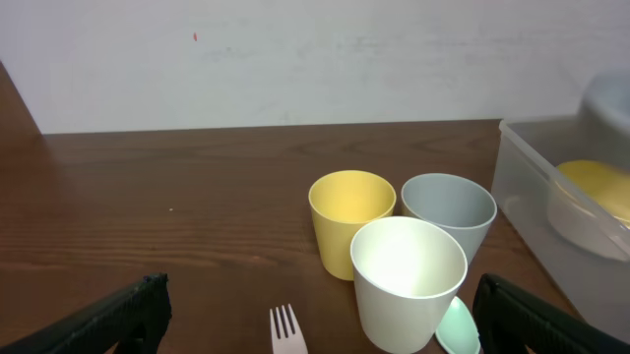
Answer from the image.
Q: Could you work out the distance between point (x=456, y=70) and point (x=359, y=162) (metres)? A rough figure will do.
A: Somewhere around 0.24 metres.
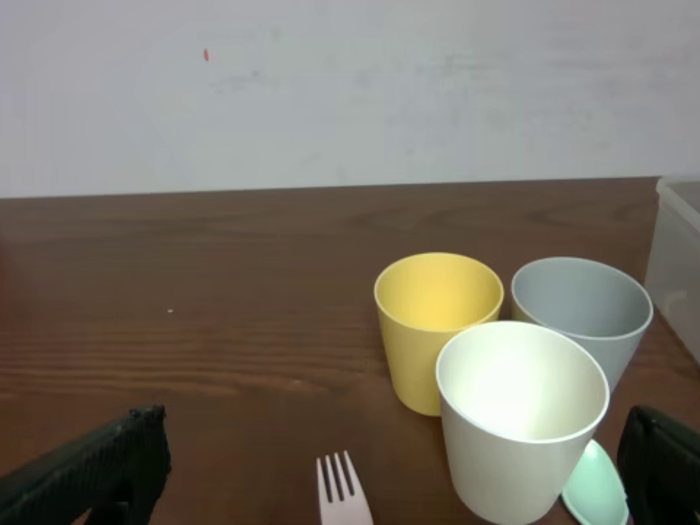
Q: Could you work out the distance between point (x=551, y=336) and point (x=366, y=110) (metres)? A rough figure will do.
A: Somewhere around 0.39 metres.
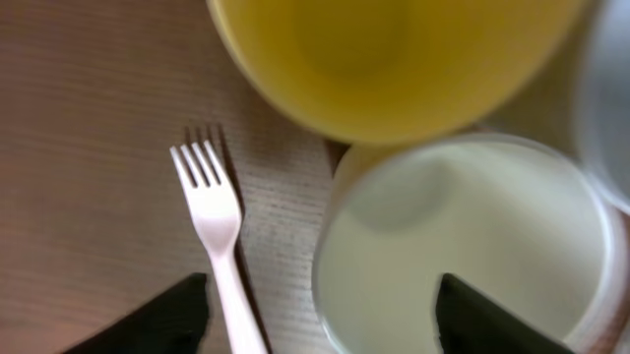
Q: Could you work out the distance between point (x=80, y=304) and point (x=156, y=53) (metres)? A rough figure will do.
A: Somewhere around 0.14 metres.
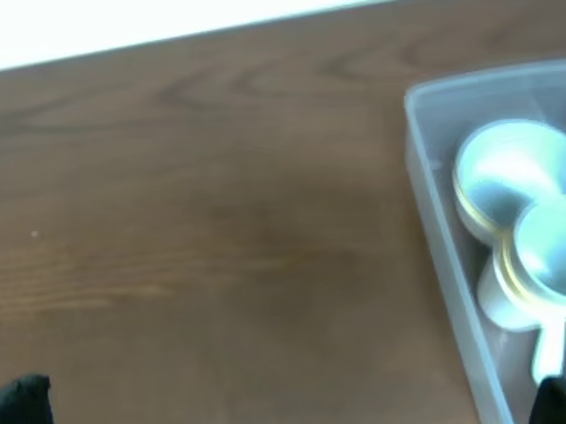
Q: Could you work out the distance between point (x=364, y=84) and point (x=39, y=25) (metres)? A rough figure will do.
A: Somewhere around 0.39 metres.
